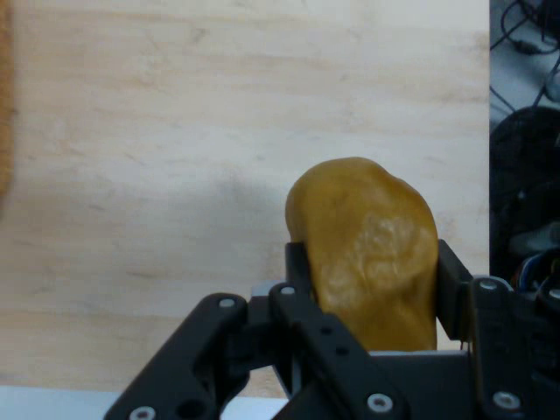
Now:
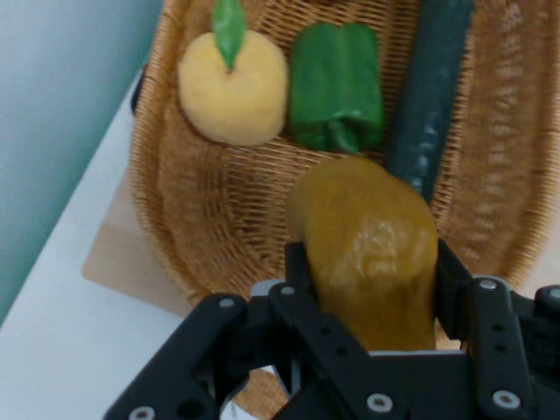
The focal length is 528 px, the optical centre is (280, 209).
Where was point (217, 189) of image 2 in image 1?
out of view
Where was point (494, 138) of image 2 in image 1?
out of view
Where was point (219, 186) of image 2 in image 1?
out of view
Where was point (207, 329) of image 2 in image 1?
on the gripper
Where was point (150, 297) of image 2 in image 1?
out of view
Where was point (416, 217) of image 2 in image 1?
moved
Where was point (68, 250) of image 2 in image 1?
out of view
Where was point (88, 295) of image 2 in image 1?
out of view
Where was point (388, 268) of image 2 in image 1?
moved
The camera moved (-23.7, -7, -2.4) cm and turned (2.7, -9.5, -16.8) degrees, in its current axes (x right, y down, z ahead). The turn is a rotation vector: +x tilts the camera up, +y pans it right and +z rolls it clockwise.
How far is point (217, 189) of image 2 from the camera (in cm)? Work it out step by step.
In image 1: out of view, so can't triangulate
Depth by eye ~ 40.4 cm
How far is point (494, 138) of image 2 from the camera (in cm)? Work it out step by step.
In image 1: out of view, so can't triangulate
Depth by eye ~ 37.7 cm
